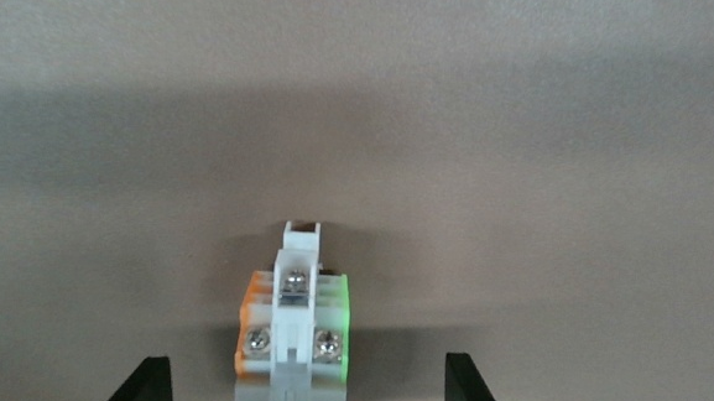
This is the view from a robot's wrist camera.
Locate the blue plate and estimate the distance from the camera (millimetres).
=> can't see any blue plate
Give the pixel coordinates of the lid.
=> no lid visible
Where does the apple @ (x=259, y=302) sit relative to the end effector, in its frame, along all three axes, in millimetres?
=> apple not found
